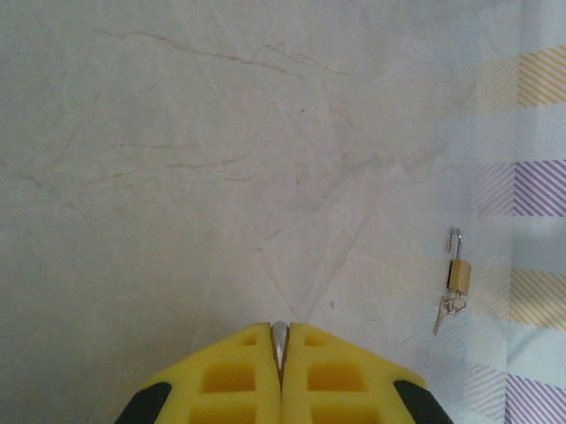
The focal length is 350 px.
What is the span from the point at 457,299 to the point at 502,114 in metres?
0.26

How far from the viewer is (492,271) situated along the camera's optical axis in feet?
1.31

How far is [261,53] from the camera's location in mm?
114

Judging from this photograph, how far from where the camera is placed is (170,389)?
0.06m

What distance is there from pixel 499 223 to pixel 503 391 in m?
0.25

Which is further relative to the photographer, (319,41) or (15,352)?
(319,41)

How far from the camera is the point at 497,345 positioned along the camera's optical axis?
441 millimetres

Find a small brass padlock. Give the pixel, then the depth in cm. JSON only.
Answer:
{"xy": [458, 276], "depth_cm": 26.8}

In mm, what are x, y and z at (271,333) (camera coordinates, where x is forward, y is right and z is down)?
(83, -1, 29)

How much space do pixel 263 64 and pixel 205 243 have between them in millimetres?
62

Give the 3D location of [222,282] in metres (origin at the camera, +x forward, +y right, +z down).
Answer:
(0.105, -0.017, 0.021)

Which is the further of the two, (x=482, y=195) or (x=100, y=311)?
(x=482, y=195)

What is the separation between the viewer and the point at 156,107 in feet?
0.29

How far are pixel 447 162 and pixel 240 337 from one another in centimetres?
23.9

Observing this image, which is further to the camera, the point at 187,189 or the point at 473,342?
the point at 473,342

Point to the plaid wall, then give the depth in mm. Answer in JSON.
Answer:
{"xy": [531, 177], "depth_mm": 555}

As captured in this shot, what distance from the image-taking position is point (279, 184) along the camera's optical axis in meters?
0.12

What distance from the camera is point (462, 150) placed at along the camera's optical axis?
0.956 ft

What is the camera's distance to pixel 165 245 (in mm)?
90
